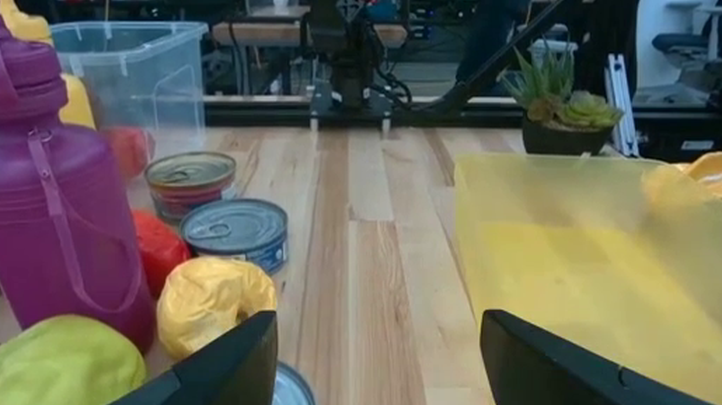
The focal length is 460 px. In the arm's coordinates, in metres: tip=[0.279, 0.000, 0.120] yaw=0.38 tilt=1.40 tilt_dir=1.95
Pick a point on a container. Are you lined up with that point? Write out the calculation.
Container: at (236, 229)
Spot straight below the gripper: below the picture
Offset right in the picture ~ -0.100 m
Offset up in the picture ~ 0.235 m
Picture right, in the arm's axes = (cos(yaw), sin(yaw)) = (cos(0.38), sin(0.38)) = (0.929, 0.371)
Picture up, in the arm's axes = (-sin(yaw), cos(yaw)) = (-0.371, 0.929)
Move = offset right * picture right + offset up * picture up = -0.100 * (0.929, 0.371) + 0.235 * (-0.371, 0.929) = (-0.180, 0.181) m
Target = tip + move = (0.279, 0.000) + (-0.180, 0.181) = (0.099, 0.181) m
Distance to move = sqrt((-0.180)**2 + 0.181**2) = 0.255 m
Lined up (within 0.02 m)? 0.255 >= 0.02, so no
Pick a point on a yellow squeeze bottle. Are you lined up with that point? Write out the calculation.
Yellow squeeze bottle: at (30, 28)
Spot straight below the gripper: below the picture
Offset right in the picture ~ -0.240 m
Offset up in the picture ~ 0.272 m
Picture right, in the arm's axes = (cos(yaw), sin(yaw)) = (cos(0.38), sin(0.38)) = (0.929, 0.371)
Picture up, in the arm's axes = (-sin(yaw), cos(yaw)) = (-0.371, 0.929)
Move = offset right * picture right + offset up * picture up = -0.240 * (0.929, 0.371) + 0.272 * (-0.371, 0.929) = (-0.324, 0.164) m
Target = tip + move = (0.279, 0.000) + (-0.324, 0.164) = (-0.045, 0.164) m
Distance to move = sqrt((-0.324)**2 + 0.164**2) = 0.363 m
Lined up (within 0.02 m)? 0.363 >= 0.02, so no
